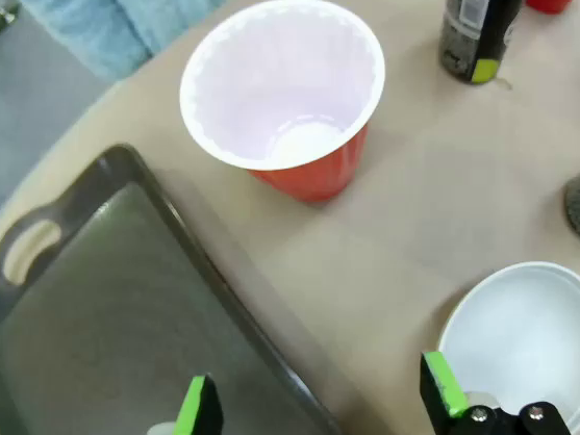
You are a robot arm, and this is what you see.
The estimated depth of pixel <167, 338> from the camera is 23 centimetres.
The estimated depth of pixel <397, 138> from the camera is 25 centimetres.
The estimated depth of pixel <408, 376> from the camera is 22 centimetres.
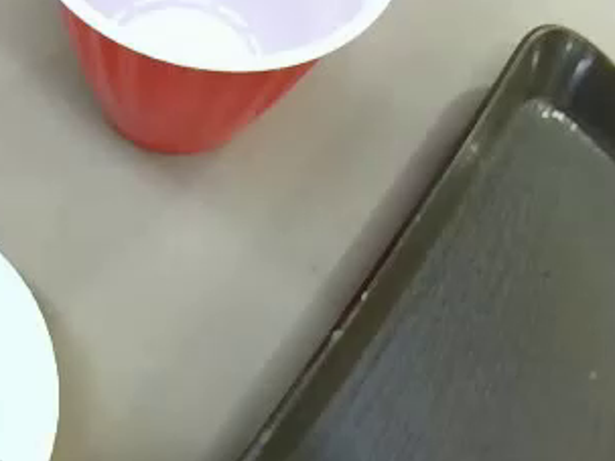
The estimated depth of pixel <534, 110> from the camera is 30 centimetres.
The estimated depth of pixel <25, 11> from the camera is 26 centimetres.
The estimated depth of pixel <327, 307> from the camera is 26 centimetres.
